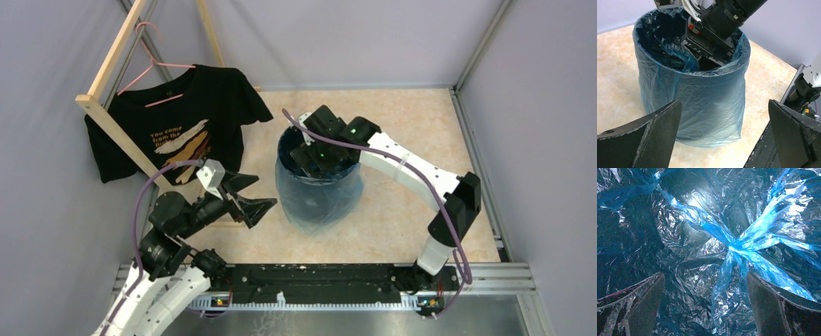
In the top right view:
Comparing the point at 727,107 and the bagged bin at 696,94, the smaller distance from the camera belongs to the bagged bin at 696,94.
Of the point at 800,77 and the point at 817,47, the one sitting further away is the point at 817,47.
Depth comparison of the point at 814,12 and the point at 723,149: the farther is the point at 814,12.
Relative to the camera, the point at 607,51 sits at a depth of 57.9 cm.
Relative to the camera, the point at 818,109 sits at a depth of 58.4 cm.
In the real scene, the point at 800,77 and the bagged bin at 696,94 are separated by 40.9 cm, point to point.
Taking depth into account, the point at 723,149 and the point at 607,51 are 52.9 cm apart.
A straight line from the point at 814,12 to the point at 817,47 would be 16.8 cm long.
